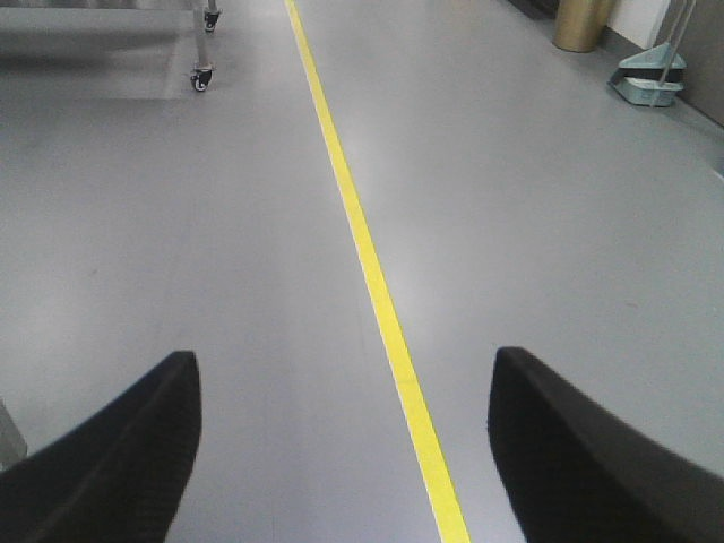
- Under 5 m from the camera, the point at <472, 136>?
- yep
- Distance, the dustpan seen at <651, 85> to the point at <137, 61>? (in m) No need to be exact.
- ~2.4 m
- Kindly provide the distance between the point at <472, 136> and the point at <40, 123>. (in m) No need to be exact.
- ~1.7 m
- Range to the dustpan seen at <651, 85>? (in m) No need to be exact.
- ~2.5 m
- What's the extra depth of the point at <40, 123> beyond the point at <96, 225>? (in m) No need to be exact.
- ~0.4 m
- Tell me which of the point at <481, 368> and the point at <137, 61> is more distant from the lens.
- the point at <137, 61>
